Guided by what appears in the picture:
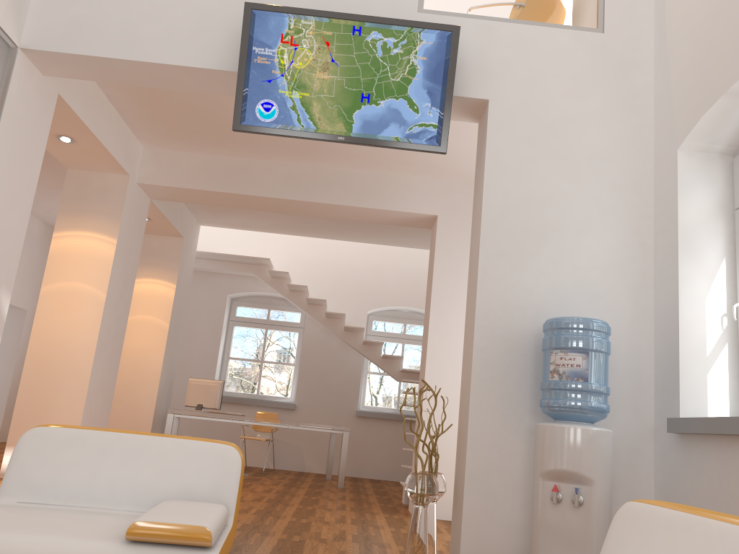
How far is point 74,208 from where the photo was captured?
6.35 meters

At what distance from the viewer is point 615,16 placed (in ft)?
14.7

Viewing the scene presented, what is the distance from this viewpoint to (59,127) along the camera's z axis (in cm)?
546

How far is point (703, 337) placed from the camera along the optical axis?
367 centimetres

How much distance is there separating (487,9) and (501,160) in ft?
3.76

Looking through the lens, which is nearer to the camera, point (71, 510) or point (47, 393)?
point (71, 510)

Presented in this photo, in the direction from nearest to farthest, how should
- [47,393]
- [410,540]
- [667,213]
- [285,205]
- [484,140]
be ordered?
[410,540]
[667,213]
[484,140]
[47,393]
[285,205]

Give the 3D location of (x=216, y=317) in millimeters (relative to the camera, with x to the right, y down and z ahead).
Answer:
(-2462, 658, 10323)

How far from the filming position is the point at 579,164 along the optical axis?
421 cm

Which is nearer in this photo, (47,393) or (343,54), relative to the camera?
(343,54)

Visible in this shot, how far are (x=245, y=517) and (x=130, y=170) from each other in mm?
3599

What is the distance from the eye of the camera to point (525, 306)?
398cm

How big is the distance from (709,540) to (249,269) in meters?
8.79

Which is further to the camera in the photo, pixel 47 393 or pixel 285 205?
pixel 285 205

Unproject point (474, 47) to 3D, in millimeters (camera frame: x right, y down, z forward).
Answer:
(718, -1567, 4376)

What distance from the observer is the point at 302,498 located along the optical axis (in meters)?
6.57

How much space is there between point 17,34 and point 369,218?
148 inches

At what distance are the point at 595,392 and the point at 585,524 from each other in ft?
2.22

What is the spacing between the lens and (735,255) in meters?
3.79

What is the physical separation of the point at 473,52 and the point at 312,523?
146 inches

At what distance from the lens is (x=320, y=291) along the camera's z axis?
10475 mm

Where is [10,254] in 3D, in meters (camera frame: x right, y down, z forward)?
(-2.48, -0.15, 4.42)

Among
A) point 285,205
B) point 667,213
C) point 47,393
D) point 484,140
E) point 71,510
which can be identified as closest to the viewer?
point 71,510
